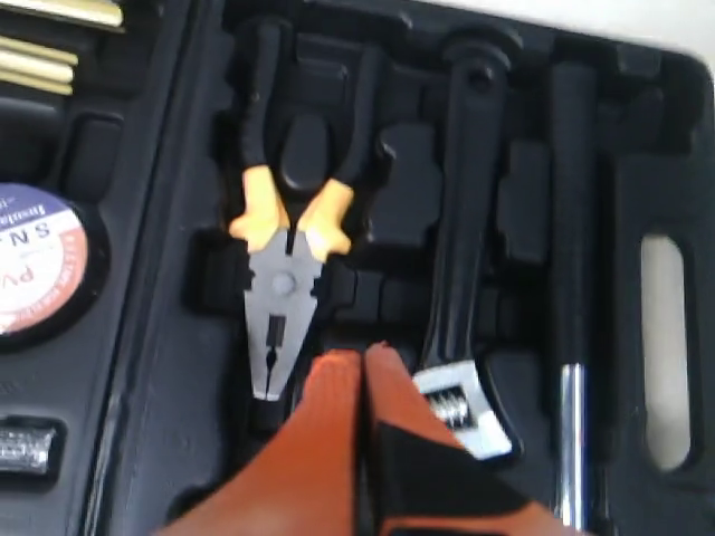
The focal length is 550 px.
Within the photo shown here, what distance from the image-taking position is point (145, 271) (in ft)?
0.60

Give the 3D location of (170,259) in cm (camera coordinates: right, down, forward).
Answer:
(-6.2, 0.6, 18.4)

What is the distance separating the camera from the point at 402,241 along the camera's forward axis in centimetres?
19.8

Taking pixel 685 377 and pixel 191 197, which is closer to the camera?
pixel 191 197

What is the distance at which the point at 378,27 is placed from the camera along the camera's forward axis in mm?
222

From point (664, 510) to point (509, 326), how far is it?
0.08m

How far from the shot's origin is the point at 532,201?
215 mm

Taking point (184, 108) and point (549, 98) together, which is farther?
point (549, 98)

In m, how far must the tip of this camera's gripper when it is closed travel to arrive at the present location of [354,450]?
0.03

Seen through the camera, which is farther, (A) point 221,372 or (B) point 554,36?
(B) point 554,36

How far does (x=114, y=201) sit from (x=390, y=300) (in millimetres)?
103

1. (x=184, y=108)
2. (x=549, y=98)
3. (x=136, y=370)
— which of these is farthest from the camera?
(x=549, y=98)

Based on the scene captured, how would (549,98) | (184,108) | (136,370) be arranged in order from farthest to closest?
(549,98) > (184,108) > (136,370)

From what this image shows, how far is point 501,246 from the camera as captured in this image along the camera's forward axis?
0.21 m

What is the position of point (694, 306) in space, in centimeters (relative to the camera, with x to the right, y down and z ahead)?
(12.8, 2.4, 21.1)

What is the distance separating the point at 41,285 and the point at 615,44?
0.24 metres

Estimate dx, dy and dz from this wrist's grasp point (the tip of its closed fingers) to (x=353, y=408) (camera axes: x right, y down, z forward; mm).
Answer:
(-2, -5, -30)

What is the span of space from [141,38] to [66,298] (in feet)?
0.34

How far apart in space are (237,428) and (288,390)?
0.069 feet

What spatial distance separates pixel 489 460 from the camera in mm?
189

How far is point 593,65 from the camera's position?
235 mm

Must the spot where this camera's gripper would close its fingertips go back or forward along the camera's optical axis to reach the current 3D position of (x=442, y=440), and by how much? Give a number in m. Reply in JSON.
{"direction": "back", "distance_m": 0.039}

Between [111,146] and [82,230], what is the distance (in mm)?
43

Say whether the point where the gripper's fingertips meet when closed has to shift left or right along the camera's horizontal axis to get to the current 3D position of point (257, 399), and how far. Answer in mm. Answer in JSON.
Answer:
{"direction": "left", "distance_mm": 35}

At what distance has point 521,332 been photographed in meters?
0.21

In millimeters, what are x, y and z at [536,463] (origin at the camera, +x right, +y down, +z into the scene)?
(64, 78, 195)

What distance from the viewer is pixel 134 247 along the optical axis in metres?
0.18
